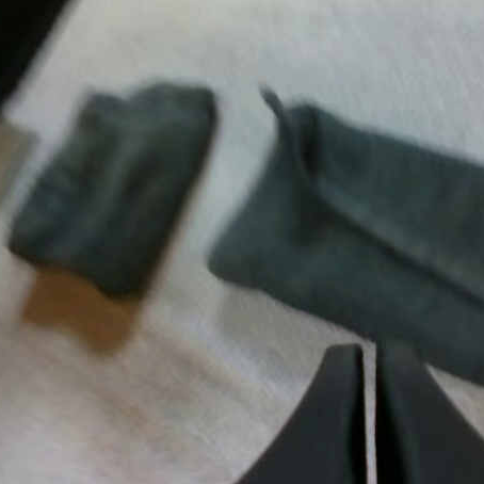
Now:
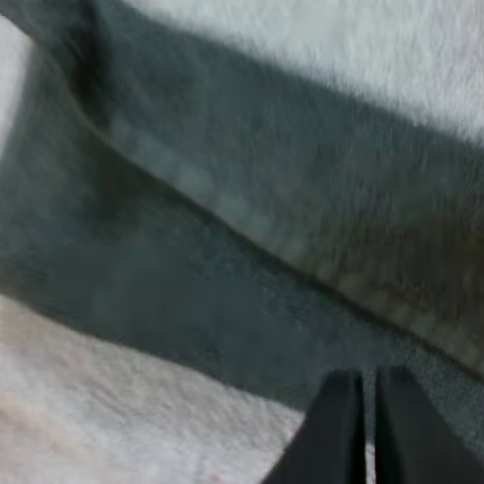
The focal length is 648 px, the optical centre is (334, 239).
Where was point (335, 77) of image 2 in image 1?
[445, 149]
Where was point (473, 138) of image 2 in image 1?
out of view
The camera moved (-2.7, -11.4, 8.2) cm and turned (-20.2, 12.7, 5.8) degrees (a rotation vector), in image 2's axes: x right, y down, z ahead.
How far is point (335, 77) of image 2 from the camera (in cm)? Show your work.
Same point in image 1: (445, 149)
Lens distortion: small
With the camera's turn undone = (445, 149) rotated by (20.2, -12.7, -5.8) degrees = (280, -110)
Shift in y = -110 - 77 = -187 px
Pixels from centre = -110 - 239 = -349 px
Depth = (focal length * move down - pixels from centre * move ahead) / shift = (648 * (-11.4) - (-349) * 8.2) / (-187) = (-7387.2 - (-2861.8)) / (-187) = -4525.4 / (-187) = 24.2 cm
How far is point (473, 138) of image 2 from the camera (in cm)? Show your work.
Same point in image 1: out of view, so can't triangulate
Depth ~ 22.9 cm
